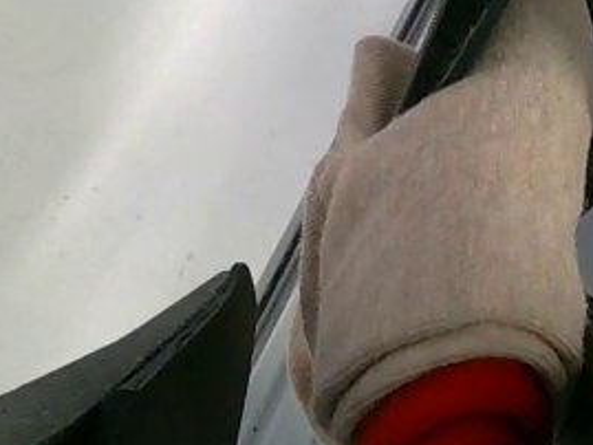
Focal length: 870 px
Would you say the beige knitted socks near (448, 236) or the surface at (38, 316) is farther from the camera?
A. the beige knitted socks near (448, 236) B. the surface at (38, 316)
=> B
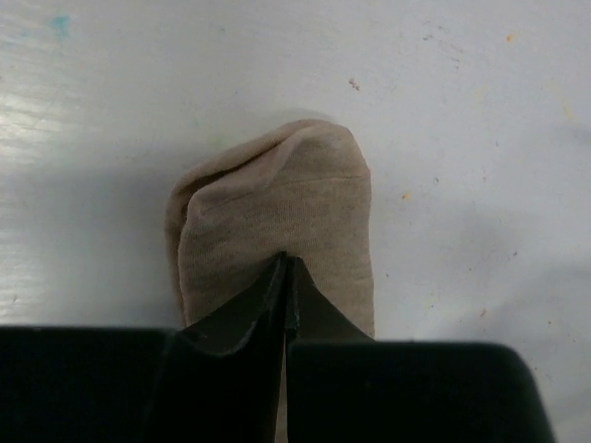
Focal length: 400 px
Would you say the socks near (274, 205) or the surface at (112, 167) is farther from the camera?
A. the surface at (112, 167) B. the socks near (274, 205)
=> B
